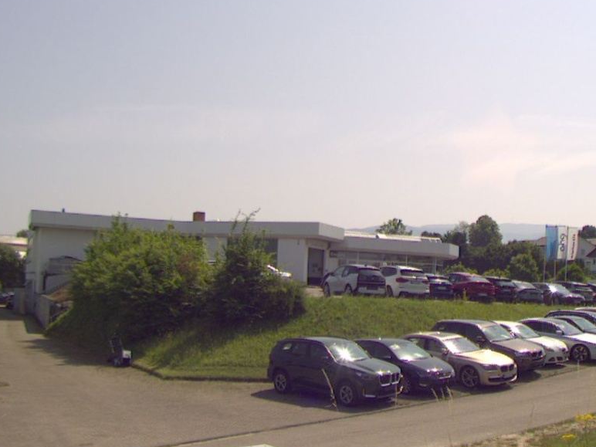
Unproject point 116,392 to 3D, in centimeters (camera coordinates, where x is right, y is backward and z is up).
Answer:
(-531, -2267, -480)

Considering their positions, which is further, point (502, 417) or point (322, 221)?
point (322, 221)

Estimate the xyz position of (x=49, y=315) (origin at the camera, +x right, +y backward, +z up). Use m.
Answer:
(-15.18, -47.91, -5.48)

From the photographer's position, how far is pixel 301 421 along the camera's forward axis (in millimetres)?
18497

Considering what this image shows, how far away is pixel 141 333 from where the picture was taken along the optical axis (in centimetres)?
3220

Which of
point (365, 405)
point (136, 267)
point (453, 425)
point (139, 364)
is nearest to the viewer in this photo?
point (453, 425)

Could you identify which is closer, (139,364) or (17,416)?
(17,416)

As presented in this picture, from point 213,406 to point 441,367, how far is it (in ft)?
22.4

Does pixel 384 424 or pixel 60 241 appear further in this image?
pixel 60 241

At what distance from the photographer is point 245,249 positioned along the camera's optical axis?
3026 cm

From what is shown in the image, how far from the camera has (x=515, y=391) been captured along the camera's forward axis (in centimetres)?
2259

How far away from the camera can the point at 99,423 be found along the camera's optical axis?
1824 centimetres

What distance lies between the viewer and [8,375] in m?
26.3

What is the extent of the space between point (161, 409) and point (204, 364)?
644 cm

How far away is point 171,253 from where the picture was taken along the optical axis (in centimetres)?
3265

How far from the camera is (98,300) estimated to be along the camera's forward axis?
35587 millimetres

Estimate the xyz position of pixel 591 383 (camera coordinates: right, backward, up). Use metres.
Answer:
(9.33, -23.50, -4.87)

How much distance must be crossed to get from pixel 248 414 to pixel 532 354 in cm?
1094

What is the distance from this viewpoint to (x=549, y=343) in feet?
89.8

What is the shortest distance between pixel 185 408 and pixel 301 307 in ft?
34.4

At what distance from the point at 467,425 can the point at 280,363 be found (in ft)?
23.5

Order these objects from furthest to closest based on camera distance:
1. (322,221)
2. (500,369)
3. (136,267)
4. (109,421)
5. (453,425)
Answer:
(322,221) > (136,267) > (500,369) > (109,421) > (453,425)

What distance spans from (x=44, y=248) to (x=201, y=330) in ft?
131
